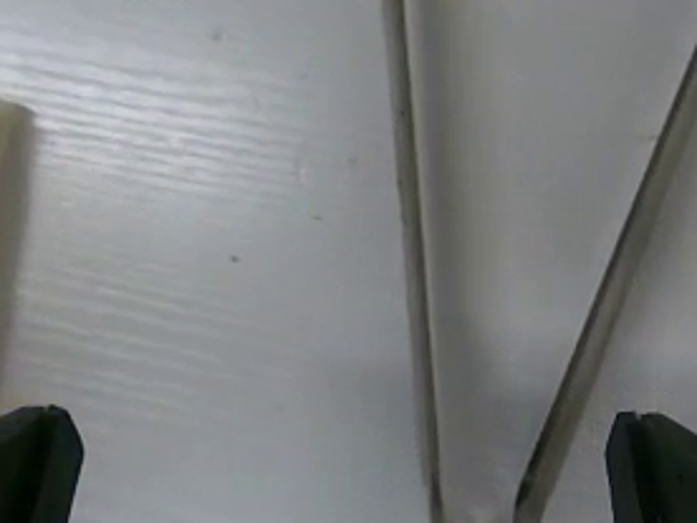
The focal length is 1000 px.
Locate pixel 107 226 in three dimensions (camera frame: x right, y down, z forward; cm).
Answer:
(-6.0, -0.9, 25.1)

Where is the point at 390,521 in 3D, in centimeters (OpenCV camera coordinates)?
(1.0, 6.6, 24.7)

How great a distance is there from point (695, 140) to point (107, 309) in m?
0.150

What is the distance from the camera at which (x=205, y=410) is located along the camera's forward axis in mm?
251

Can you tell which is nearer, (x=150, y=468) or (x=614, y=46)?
(x=614, y=46)

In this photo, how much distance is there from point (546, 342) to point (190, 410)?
0.298 ft

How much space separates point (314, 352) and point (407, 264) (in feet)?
0.105

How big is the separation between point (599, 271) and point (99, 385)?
0.422 ft

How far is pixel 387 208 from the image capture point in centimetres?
24.2

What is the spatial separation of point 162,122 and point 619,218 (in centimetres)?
11.4

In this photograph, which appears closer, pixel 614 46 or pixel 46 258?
pixel 614 46

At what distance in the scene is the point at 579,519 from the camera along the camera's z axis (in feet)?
0.792

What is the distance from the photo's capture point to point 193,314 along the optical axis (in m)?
0.250

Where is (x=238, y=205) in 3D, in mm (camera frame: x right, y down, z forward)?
(-27, -14, 247)

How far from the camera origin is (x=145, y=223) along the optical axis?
0.250 metres

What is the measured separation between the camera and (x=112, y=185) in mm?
250

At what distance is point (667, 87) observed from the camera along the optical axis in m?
0.232

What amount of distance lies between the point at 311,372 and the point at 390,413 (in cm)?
2.2

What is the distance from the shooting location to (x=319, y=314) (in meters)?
0.246

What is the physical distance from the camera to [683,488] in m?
0.120
